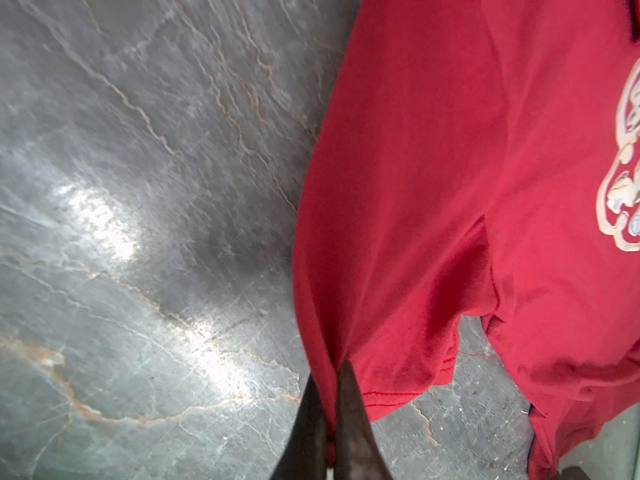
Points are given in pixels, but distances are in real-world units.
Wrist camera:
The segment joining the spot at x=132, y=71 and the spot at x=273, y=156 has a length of 0.047 m.
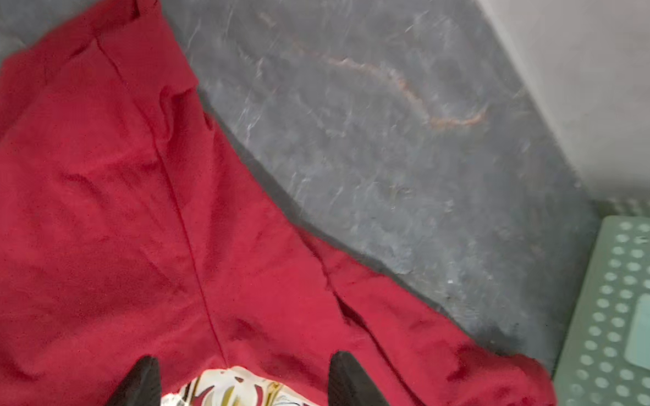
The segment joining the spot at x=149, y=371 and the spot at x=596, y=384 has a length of 0.476 m.
